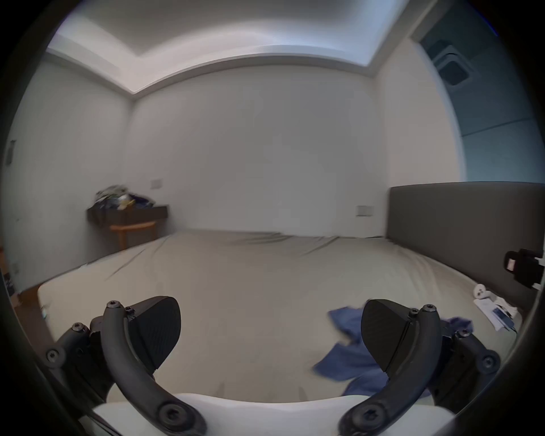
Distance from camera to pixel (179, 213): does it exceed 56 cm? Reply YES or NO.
YES.
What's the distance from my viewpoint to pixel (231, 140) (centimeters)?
Approx. 112.5 cm.
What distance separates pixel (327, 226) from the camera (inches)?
Approx. 46.5 in.
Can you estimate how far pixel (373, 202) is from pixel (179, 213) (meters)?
Approx. 1.600 m.
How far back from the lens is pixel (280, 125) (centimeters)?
Approx. 109.6 cm.
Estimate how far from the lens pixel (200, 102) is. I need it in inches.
Approx. 43.1 in.
